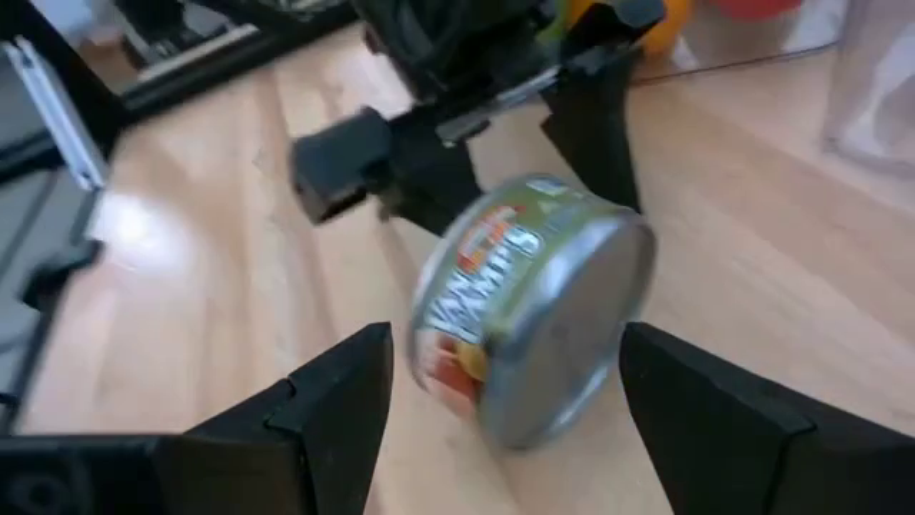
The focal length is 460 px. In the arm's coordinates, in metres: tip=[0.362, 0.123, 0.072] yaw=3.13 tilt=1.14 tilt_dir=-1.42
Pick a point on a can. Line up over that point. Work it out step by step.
Can: at (529, 315)
Spot straight below the gripper: (513, 355)
Offset right in the image ≈ 0.006 m
Offset up in the image ≈ 0.007 m
Image right, in the arm's axes = (cos(yaw), sin(yaw)) = (cos(3.13), sin(3.13)) = (-1.000, 0.012)
Image up, in the arm's axes = (-sin(yaw), cos(yaw)) = (-0.012, -1.000)
Move = offset right * image right + offset up * image up = 0.006 * (-1.000, 0.012) + 0.007 * (-0.012, -1.000) = (-0.006, -0.007) m
Goal = tip + move = (0.362, 0.123) + (-0.006, -0.007) = (0.356, 0.116) m
Distance to move = sqrt((-0.006)^2 + (-0.007)^2) = 0.009 m
Lined up already (within 0.02 m)? 0.009 < 0.02, so yes
